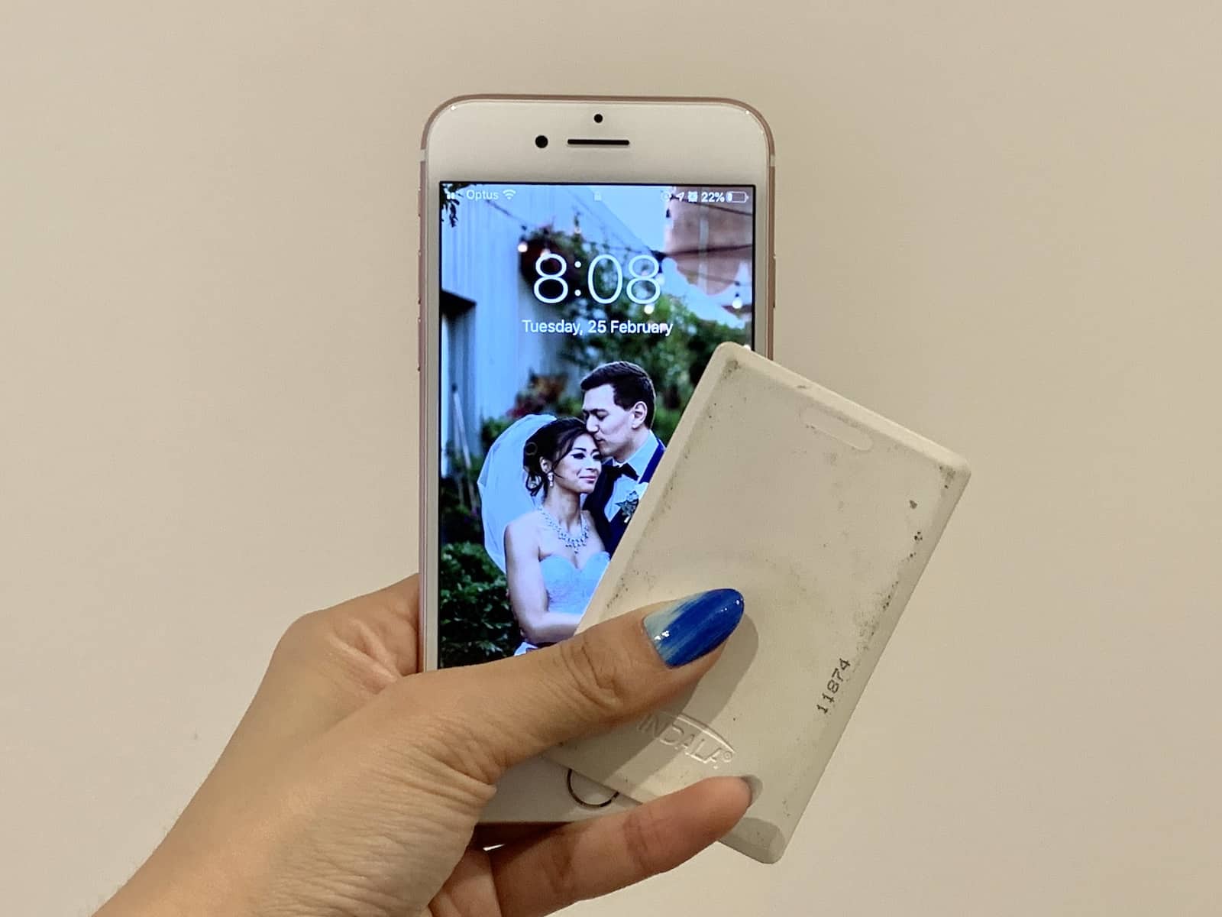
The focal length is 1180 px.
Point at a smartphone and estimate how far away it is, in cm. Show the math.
Pixel: (566, 356)
Opposite edges: (488, 816), (625, 102)
Size in pixels = sqrt((625 - 488)^2 + (816 - 102)^2) = 727 px
Actual size: about 15.0 cm
Depth = focal length * actual size / size in pixels = 1180 * 15.0 / 727 = 24.3 cm
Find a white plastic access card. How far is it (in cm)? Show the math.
Pixel: (794, 578)
Opposite edges: (725, 843), (828, 391)
Size in pixels = sqrt((828 - 725)^2 + (843 - 391)^2) = 464 px
Actual size: about 8.3 cm
Depth = focal length * actual size / size in pixels = 1180 * 8.3 / 464 = 21.1 cm
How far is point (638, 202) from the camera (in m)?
0.246
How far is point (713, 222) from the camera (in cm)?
24.5
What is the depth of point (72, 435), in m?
0.279
